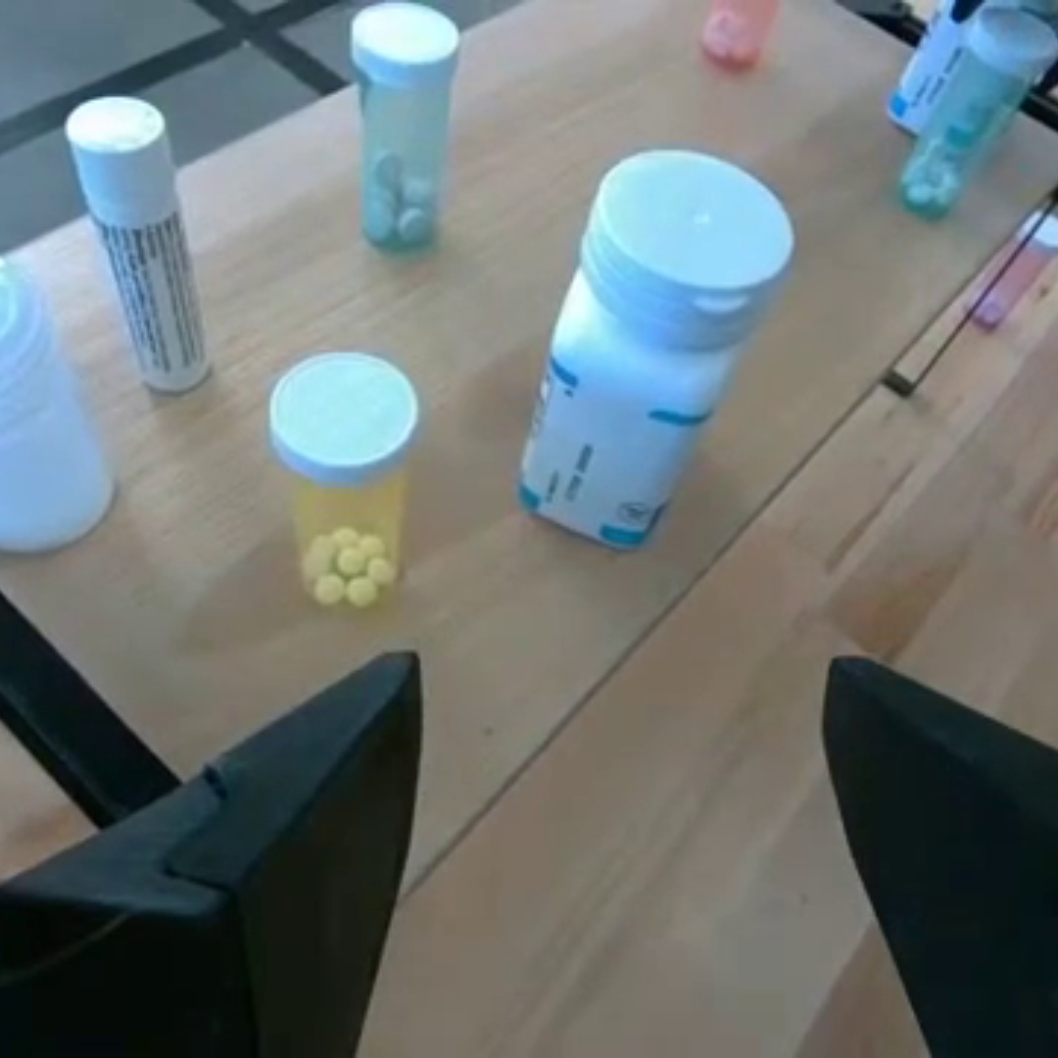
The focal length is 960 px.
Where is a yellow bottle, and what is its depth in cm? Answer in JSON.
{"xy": [345, 483], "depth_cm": 17.1}
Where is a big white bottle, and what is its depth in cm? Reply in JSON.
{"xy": [645, 351], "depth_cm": 18.4}
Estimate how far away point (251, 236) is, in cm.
27.4
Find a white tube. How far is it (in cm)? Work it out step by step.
Position in the image: (139, 251)
Edge pixels: (101, 253), (187, 236)
Apparent span = √((187 − 101)² + (253 − 236)²) = 88 px
True span ≈ 1.8 cm
Depth = focal length × true span / apparent span = 960 × 1.8 / 88 = 19.6 cm
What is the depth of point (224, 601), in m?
0.21
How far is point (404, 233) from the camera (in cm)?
27.4
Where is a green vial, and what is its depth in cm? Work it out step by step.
Position in the image: (395, 124)
Edge pixels: (362, 124), (448, 124)
Apparent span = 448 − 362 = 86 px
True span ≈ 2.2 cm
Depth = focal length × true span / apparent span = 960 × 2.2 / 86 = 24.6 cm
